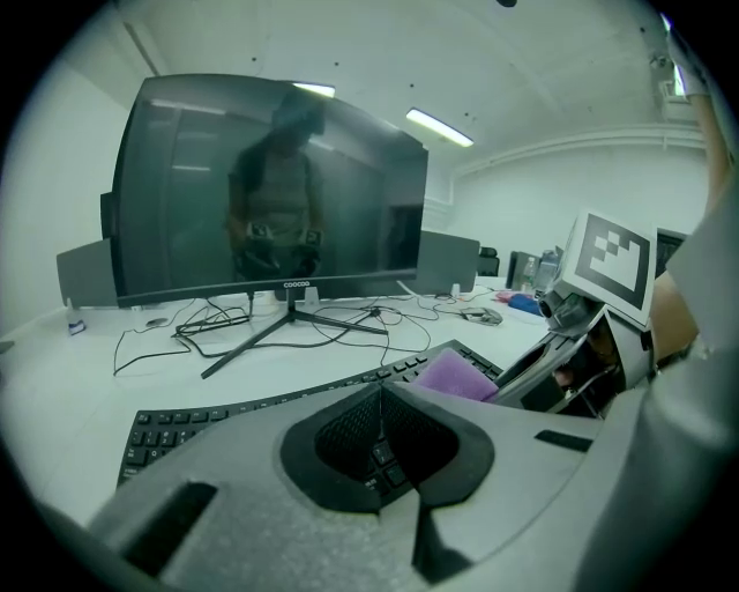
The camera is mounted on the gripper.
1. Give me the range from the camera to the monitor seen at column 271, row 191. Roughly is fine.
approx. 216 mm
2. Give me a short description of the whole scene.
A wide, round-edged camera view shows a white desk with a large dark monitor, a black keyboard, a purple item and a tangle of cables. Part of a gripper fills the foreground, and a device with a black-and-white square marker is on the right. The room has white walls and bright ceiling lights, and a person is reflected in the screen.
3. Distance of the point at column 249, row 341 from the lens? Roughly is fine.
approx. 255 mm
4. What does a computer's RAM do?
It temporarily holds the data and programs the computer is currently using.
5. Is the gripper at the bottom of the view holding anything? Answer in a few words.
Nothing that can be clearly seen.
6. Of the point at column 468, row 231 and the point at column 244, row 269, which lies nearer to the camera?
the point at column 244, row 269
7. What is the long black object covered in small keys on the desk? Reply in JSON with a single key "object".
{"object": "keyboard"}
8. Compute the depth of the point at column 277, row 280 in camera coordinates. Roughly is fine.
approx. 263 mm
